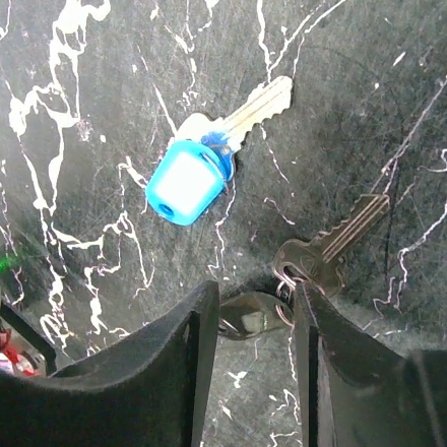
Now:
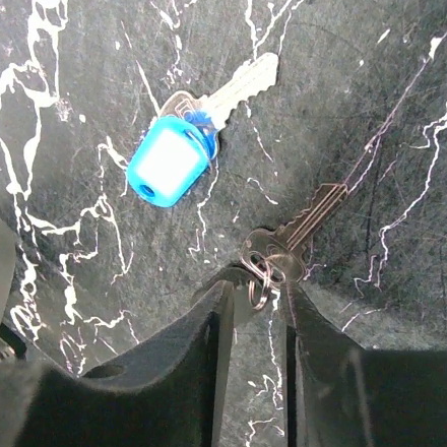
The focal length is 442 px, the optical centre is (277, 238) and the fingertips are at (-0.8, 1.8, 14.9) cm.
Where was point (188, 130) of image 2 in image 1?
[204, 153]
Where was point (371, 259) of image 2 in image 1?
[390, 281]
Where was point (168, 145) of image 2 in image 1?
[184, 166]
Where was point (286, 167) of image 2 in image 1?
[303, 188]
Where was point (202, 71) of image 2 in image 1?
[217, 93]
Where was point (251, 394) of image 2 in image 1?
[272, 408]
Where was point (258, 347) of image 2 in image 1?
[278, 363]
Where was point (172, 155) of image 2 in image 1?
[189, 176]
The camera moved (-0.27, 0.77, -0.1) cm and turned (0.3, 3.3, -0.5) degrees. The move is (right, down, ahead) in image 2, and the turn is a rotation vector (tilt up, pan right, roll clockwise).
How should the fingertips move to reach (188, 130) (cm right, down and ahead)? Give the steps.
Same point in image 1: (204, 153)
Lens distortion: small
Without the rotation = (204, 153) rotated by (-0.3, -3.3, 0.5) degrees = (178, 154)
Shift in y = 154 - 130 = 24 px
Pixels from centre = 154 - 238 = -84 px
Depth = (focal length * move down - pixels from centre * move ahead) / shift = (442 * 0.77 - (-84) * (-0.1)) / 24 = (340.34 - 8.4) / 24 = 331.94 / 24 = 13.8 cm
Right of the camera = (x - centre x) * depth / focal length = (188 - 277) * 13.8 / 442 = -2.8 cm
Down from the camera = (y - centre y) * depth / focal length = (130 - 238) * 13.8 / 442 = -3.4 cm
From the fingertips = (right, down, depth) - fingertips = (-2.8, -3.4, 13.8) - (-0.8, 1.8, 14.9) = (-2.0, -5.2, -1.1) cm
Between the fingers? no
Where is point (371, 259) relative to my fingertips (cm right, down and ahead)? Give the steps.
Same point in image 1: (390, 281)
Lens distortion: small
Without the rotation = (390, 281) rotated by (-0.3, -3.3, 0.5) degrees = (363, 284)
Shift in y = 284 - 259 = 25 px
Pixels from centre = 284 - 238 = 46 px
Depth = (focal length * move down - pixels from centre * move ahead) / shift = (442 * 0.77 - 46 * (-0.1)) / 25 = (340.34 - (-4.6)) / 25 = 344.94 / 25 = 13.8 cm
Right of the camera = (x - centre x) * depth / focal length = (371 - 277) * 13.8 / 442 = 2.9 cm
Down from the camera = (y - centre y) * depth / focal length = (259 - 238) * 13.8 / 442 = 0.7 cm
From the fingertips = (right, down, depth) - fingertips = (2.9, 0.7, 13.8) - (-0.8, 1.8, 14.9) = (3.7, -1.1, -1.1) cm
Between the fingers? maybe
